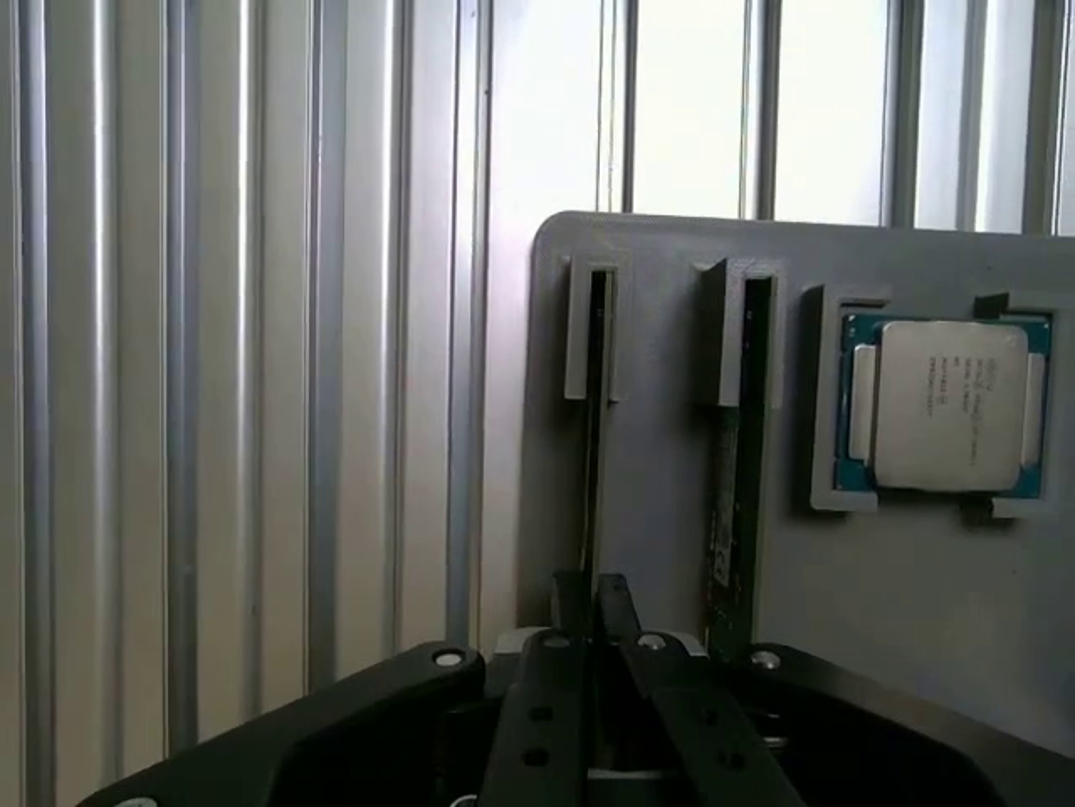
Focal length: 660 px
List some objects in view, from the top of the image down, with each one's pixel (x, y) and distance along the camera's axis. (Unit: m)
1. computer processor chip: [949, 397]; 0.164 m
2. gray plastic tray: [919, 596]; 0.180 m

